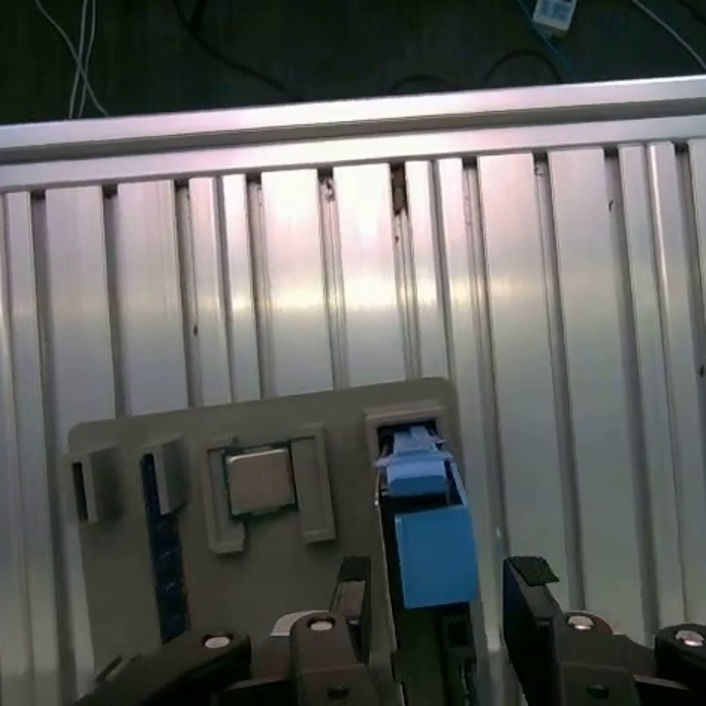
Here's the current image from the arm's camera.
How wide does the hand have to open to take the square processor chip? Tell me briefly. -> That'd be about 3.3 cm.
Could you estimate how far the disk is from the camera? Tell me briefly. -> About 16.3 cm from the camera.
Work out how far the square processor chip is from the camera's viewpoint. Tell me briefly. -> Close to 30.4 cm.
